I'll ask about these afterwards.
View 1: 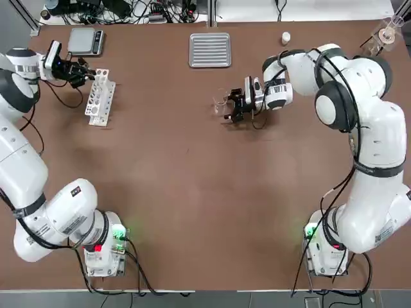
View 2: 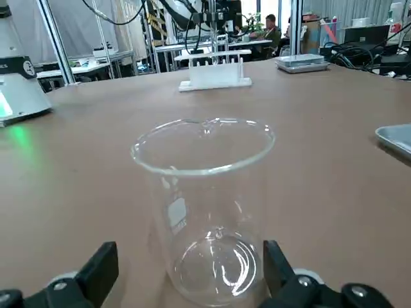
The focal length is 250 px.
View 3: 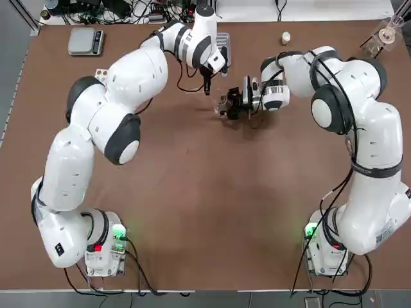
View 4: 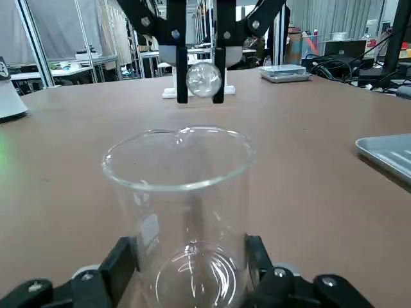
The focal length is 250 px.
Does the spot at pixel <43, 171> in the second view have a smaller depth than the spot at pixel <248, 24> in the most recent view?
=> No.
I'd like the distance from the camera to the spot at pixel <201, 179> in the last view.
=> 17.3 centimeters.
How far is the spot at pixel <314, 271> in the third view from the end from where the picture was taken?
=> 16.4 centimeters.
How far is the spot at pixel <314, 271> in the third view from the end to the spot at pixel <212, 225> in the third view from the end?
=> 8.4 centimeters.
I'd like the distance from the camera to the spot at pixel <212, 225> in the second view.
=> 21.2 centimeters.
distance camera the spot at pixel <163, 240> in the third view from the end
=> 20.5 centimeters.
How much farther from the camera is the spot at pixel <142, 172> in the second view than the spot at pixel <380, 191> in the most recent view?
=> 7.3 centimeters.
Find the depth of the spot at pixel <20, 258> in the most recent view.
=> 19.8 centimeters.
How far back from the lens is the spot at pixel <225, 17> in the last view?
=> 21.1 centimeters.
